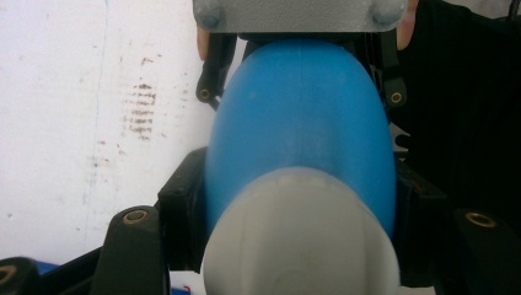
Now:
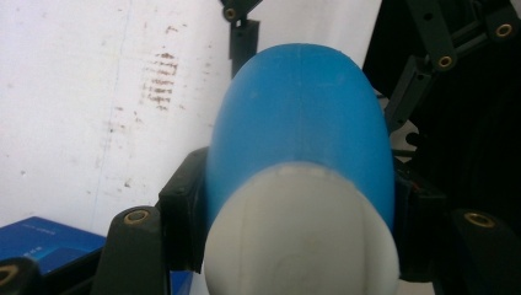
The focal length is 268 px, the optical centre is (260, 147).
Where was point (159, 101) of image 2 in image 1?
[140, 131]
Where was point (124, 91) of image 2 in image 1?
[105, 125]
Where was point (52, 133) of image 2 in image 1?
[37, 173]
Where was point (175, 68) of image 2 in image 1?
[153, 97]
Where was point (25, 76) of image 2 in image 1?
[6, 119]
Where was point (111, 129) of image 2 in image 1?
[95, 164]
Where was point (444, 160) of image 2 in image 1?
[431, 162]
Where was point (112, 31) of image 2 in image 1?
[89, 67]
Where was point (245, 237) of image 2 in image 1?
moved
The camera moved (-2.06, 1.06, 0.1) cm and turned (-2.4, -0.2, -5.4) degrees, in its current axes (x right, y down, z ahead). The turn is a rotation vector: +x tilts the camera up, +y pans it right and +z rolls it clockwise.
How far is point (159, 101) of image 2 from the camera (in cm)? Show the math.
Same point in image 1: (140, 131)
Lens distortion: small
Corrected for the turn = (140, 131) rotated by (2.4, 0.2, 5.4) degrees = (143, 109)
Parallax in x = 143 - 159 = -16 px
Pixels from centre = 143 - 260 = -117 px
Depth = (focal length * move right - pixels from centre * move ahead) / parallax = (268 * (-2.06) - (-117) * 0.1) / (-16) = (-552.08 - (-11.7)) / (-16) = -540.38 / (-16) = 33.8 cm
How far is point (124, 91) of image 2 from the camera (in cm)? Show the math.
Same point in image 1: (105, 125)
Lens distortion: small
Corrected for the turn = (105, 125) rotated by (2.4, 0.2, 5.4) degrees = (109, 99)
Parallax in x = 109 - 124 = -15 px
Pixels from centre = 109 - 260 = -151 px
Depth = (focal length * move right - pixels from centre * move ahead) / parallax = (268 * (-2.06) - (-151) * 0.1) / (-15) = (-552.08 - (-15.1)) / (-15) = -536.98 / (-15) = 35.8 cm
